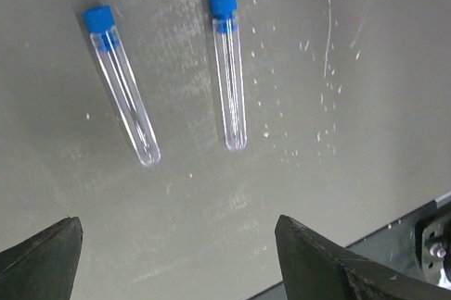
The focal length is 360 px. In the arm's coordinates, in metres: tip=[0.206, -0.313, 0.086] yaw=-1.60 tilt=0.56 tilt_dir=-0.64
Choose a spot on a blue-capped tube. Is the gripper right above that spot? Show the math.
Blue-capped tube: at (98, 18)
Spot straight below the gripper: (136, 165)
Offset right in the image ≈ -0.016 m
Offset up in the image ≈ 0.080 m
Image right, in the arm's axes = (cos(yaw), sin(yaw)) = (cos(-1.60), sin(-1.60)) = (-0.029, -1.000)
Image up, in the arm's axes = (-sin(yaw), cos(yaw)) = (1.000, -0.029)
Move = offset right × image right + offset up × image up = -0.016 × (-0.029, -1.000) + 0.080 × (1.000, -0.029) = (0.080, 0.014) m
Goal = tip + move = (0.206, -0.313) + (0.080, 0.014) = (0.286, -0.299) m
Length of the move = √(0.080² + 0.014²) = 0.081 m
Lined up (within 0.02 m)? 0.081 ≥ 0.02, so no
